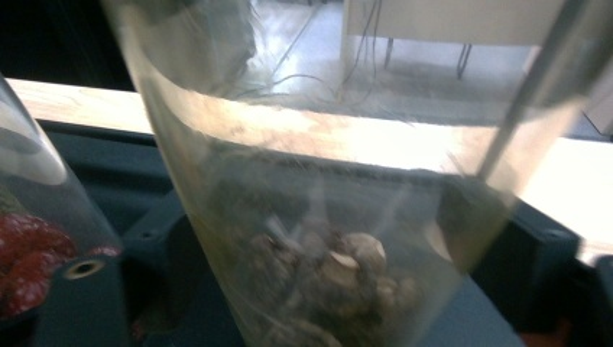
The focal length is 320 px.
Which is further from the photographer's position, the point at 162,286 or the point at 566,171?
the point at 566,171

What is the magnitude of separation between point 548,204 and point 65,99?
0.413 meters

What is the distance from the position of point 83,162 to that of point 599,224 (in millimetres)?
334

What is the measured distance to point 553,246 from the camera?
0.210ft

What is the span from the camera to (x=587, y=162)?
0.225 meters

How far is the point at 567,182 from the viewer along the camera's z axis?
21.1 centimetres

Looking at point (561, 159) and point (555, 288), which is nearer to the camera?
point (555, 288)

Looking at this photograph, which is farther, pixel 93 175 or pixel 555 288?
pixel 93 175

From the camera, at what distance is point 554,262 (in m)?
0.064

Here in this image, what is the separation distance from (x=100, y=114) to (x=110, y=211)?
14.1cm

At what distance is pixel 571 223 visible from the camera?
18.7cm

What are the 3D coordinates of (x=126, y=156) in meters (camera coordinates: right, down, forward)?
(-0.127, -0.012, 0.222)

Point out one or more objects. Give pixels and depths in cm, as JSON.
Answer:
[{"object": "red-fruit jar", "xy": [28, 245], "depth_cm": 11.3}]

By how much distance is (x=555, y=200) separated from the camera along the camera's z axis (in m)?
0.200

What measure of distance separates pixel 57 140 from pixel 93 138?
0.025m

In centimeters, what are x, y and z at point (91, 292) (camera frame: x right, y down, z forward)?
(-3.7, 2.0, 5.3)

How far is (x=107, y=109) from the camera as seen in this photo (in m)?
0.288

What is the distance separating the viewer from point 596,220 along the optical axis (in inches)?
7.39
